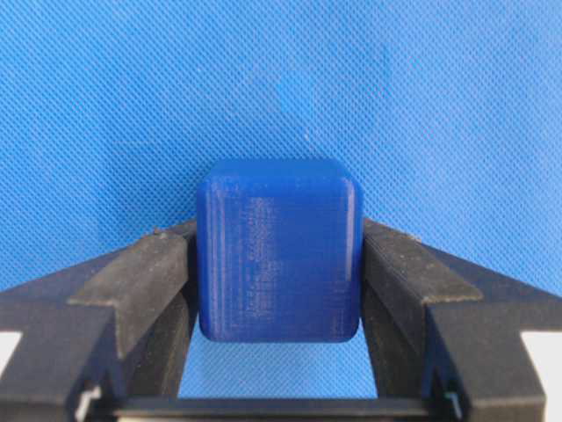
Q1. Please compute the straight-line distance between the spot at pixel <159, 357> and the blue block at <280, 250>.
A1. roughly 37 mm

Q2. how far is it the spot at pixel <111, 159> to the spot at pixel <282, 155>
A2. roughly 49 mm

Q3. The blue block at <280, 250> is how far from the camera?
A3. roughly 127 mm

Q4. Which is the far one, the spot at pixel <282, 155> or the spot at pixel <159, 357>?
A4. the spot at pixel <282, 155>

